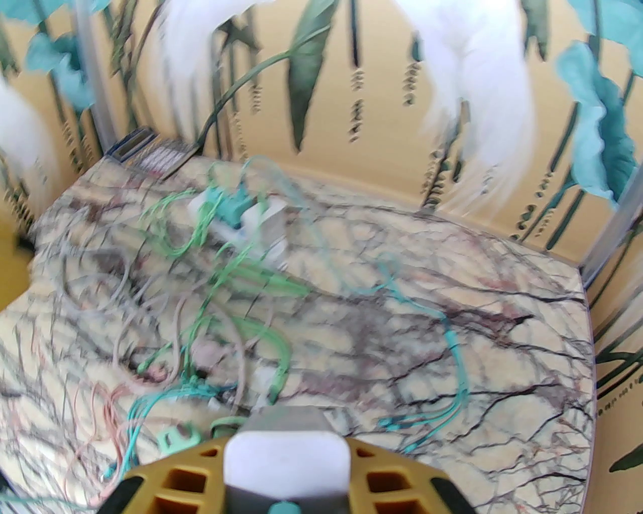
estimated depth of pixel x=466, y=304 = 44.2cm
far object pixel x=233, y=326 vs the plug near x=286, y=446 = Pixel x=233, y=326
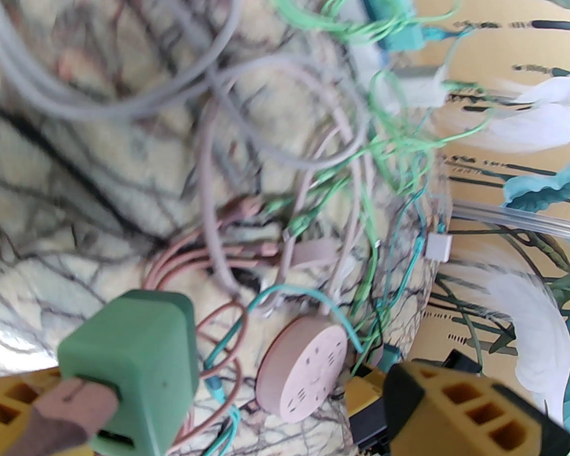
estimated depth of pixel x=370, y=18 = 24.6cm
far object pixel x=354, y=142 vs pixel x=304, y=225 = Pixel x=304, y=225
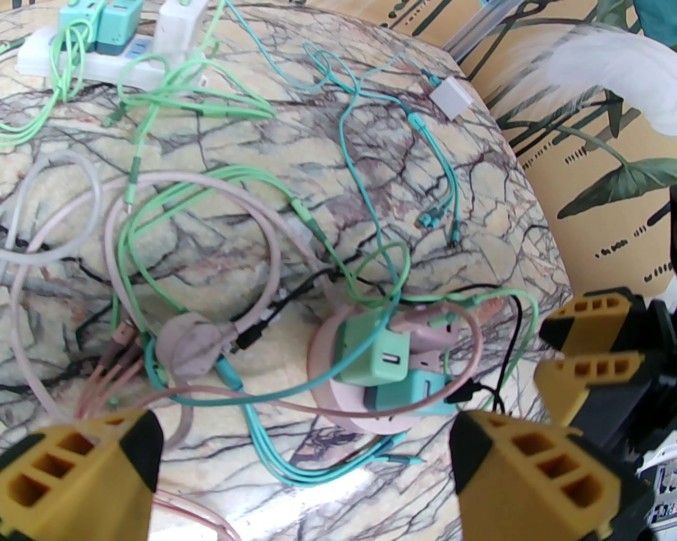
estimated depth of pixel x=129, y=192 = 20.6cm
far object pixel x=248, y=380 vs pixel x=566, y=295 = Pixel x=566, y=295
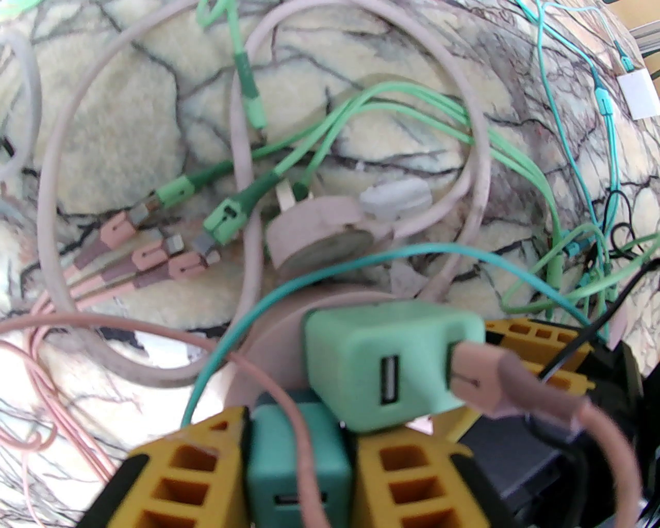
estimated depth of the round pink socket near x=274, y=346 = 10.9cm
far object pixel x=178, y=345 vs the light green plug near x=385, y=361 = Pixel x=178, y=345
